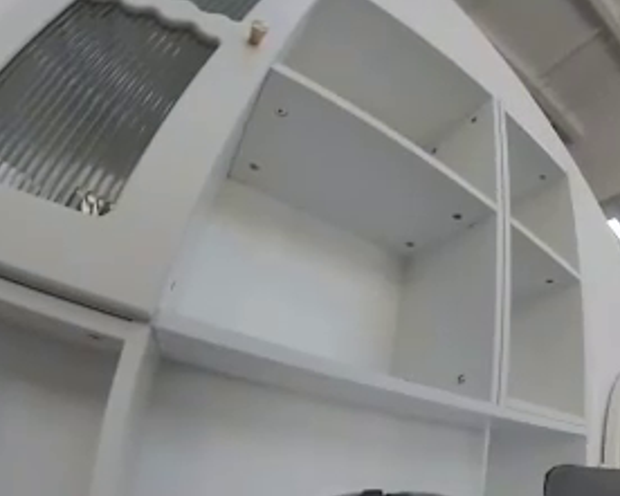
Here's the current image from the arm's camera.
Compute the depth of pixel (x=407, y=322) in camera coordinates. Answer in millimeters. It's 601 mm away.
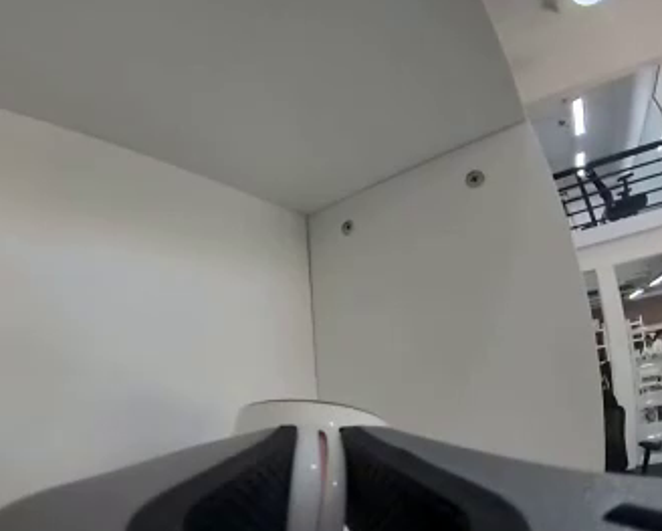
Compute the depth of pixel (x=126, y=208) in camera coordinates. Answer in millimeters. It's 192 mm away.
